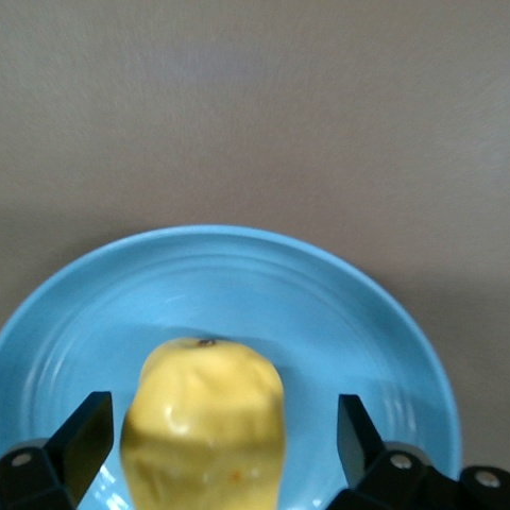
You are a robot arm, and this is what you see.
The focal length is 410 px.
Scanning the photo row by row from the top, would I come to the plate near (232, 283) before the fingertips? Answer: yes
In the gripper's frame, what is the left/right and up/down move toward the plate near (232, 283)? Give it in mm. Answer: 1 right, then 47 up
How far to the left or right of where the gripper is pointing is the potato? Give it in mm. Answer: 6 left
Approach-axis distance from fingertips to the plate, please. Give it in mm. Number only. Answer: 15
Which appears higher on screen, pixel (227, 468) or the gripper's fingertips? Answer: the gripper's fingertips
